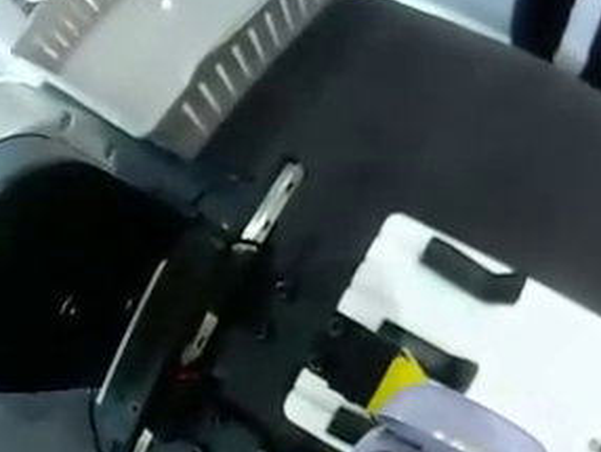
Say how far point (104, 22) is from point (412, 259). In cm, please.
Straight line: 49.6 centimeters.
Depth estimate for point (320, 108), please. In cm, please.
It's 34.9 centimeters away.
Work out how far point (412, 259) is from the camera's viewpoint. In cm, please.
I'd say 28.3 centimeters.
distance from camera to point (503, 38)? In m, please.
That's 1.141 meters.
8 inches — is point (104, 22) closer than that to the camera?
no
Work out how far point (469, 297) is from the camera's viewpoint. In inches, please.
Looks like 10.4 inches.
